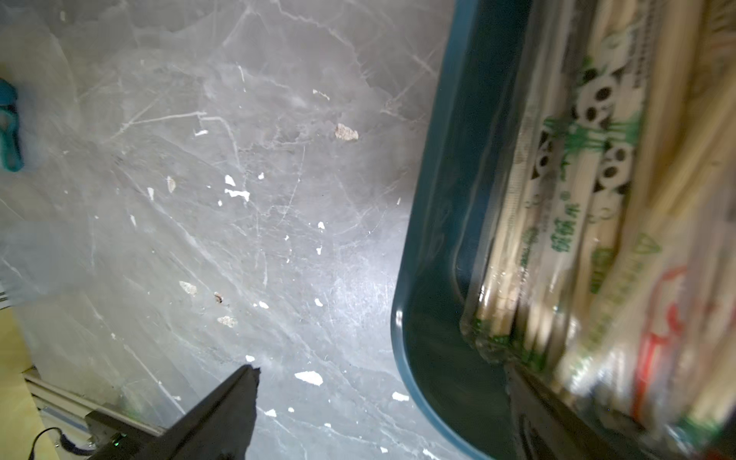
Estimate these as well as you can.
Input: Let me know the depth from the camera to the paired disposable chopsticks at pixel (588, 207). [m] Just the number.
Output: 0.094
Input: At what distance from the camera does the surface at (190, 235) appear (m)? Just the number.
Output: 0.223
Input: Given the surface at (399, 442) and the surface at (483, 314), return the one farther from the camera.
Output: surface at (399, 442)
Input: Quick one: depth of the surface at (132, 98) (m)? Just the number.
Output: 0.209
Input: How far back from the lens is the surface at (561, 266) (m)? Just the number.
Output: 0.101
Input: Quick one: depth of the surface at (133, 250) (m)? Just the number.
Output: 0.257
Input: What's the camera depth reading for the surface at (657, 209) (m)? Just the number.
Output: 0.081
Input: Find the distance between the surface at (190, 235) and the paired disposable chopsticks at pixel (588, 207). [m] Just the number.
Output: 0.269
